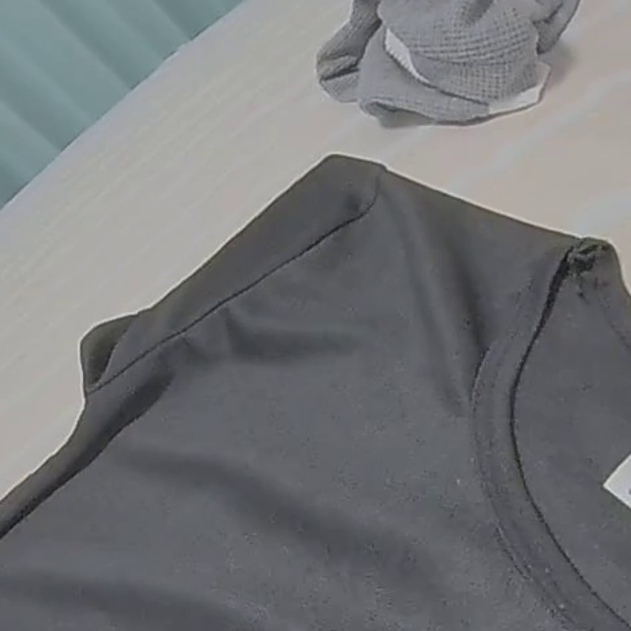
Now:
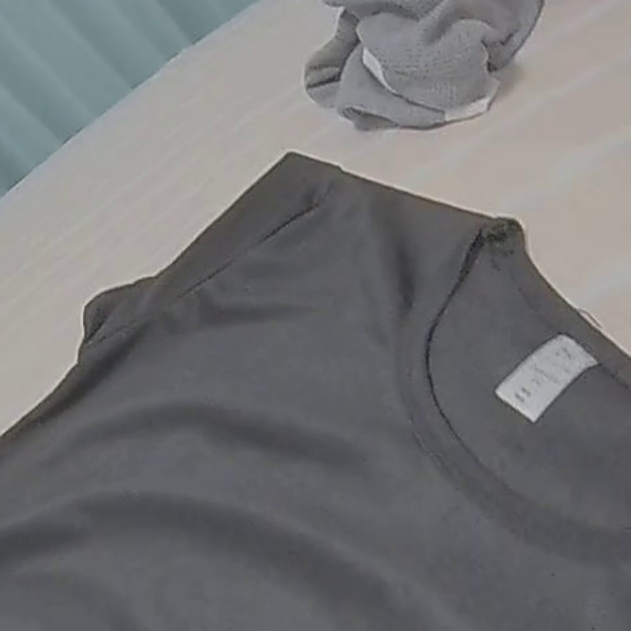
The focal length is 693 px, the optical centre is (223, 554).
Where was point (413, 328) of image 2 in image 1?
[483, 387]
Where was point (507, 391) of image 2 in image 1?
[618, 484]
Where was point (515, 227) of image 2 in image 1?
[606, 250]
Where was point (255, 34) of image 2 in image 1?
[257, 25]
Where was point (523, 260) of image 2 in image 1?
[620, 295]
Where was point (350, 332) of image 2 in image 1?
[401, 388]
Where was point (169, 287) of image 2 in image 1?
[184, 312]
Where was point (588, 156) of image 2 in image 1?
out of view
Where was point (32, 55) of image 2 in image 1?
[26, 61]
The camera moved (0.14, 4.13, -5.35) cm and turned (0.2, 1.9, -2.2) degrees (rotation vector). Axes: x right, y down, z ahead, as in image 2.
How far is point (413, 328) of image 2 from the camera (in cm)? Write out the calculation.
In image 1: (483, 387)
Lens distortion: too large to triangulate
Depth ~ 26.7 cm
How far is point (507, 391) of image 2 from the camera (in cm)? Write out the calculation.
In image 1: (618, 484)
Lens distortion: too large to triangulate
Depth ~ 22.6 cm
